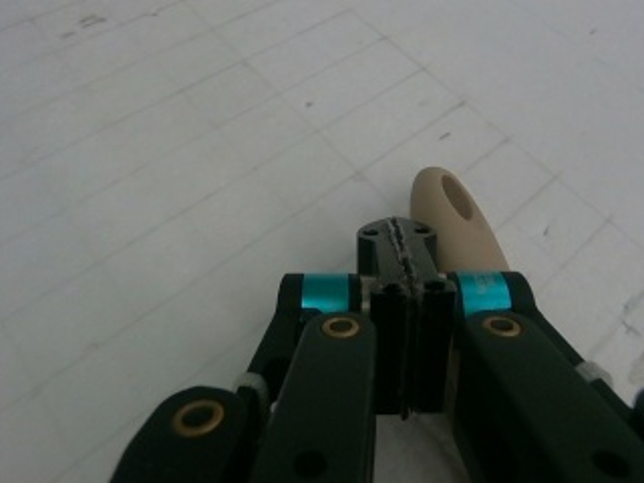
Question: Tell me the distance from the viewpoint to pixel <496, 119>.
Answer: 0.141 metres

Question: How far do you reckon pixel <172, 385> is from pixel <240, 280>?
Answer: 0.029 metres

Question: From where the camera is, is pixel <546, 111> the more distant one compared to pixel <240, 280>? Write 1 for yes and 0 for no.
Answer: 1

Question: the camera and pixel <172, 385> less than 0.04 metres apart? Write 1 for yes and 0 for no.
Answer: 0

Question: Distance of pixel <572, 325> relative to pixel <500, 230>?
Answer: 0.031 metres

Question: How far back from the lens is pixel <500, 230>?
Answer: 0.121 metres

